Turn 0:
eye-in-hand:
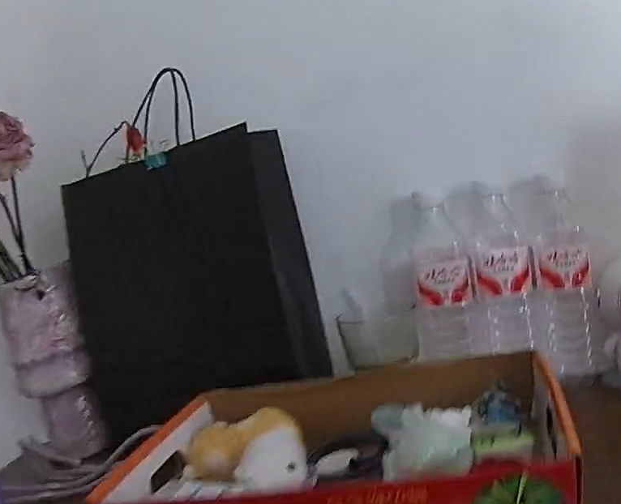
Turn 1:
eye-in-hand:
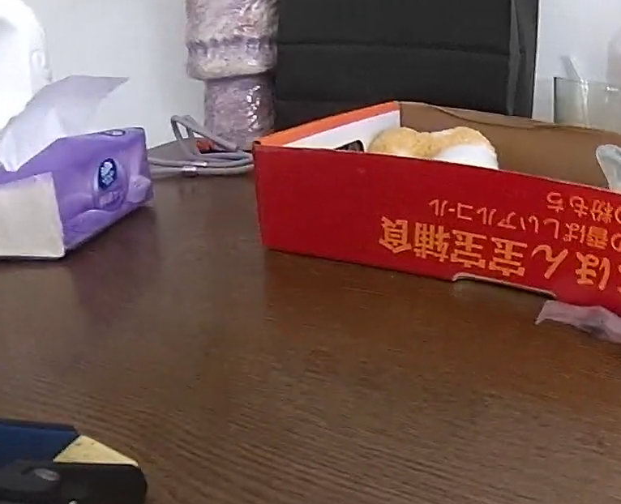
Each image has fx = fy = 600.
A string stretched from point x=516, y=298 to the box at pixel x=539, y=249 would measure 3 centimeters.
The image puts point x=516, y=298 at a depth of 31 centimeters.
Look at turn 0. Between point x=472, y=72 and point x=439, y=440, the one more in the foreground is point x=439, y=440.
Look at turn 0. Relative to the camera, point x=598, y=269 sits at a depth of 60 centimeters.
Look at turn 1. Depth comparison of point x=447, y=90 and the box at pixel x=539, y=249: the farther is point x=447, y=90.
